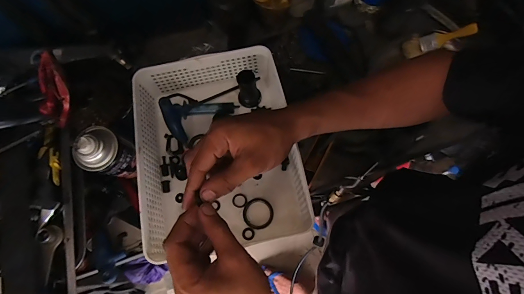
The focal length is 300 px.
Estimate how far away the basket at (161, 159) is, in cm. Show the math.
Edge pixels: (205, 54), (245, 246)
Actual span across the line of sight ≈ 33.5 cm
Apparent span = √((245 − 205)² + (246 − 54)²) = 196 px
Distance from the camera = focal length × actual span ÷ apparent span = 300 × 33.5 ÷ 196 = 51.3 cm
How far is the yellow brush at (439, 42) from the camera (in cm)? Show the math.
Edge pixels: (402, 51), (477, 24)
Actual span across the line of sight ≈ 16.5 cm
Apparent span = √((477 − 402)² + (51 − 24)²) = 80 px
Distance from the camera = focal length × actual span ÷ apparent span = 300 × 16.5 ÷ 80 = 61.9 cm
